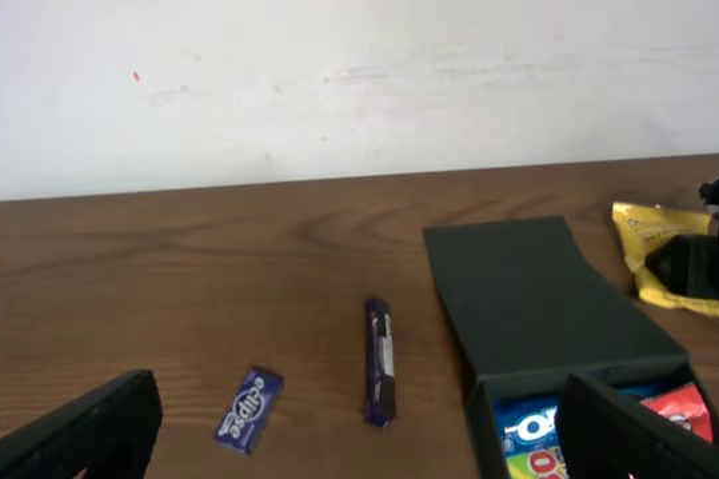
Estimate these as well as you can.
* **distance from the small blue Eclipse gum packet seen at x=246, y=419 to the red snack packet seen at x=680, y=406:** 0.40 m.
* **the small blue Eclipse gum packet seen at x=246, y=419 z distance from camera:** 0.43 m.
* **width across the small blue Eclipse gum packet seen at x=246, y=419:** 0.04 m.
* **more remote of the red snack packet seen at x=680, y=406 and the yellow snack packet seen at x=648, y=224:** The yellow snack packet.
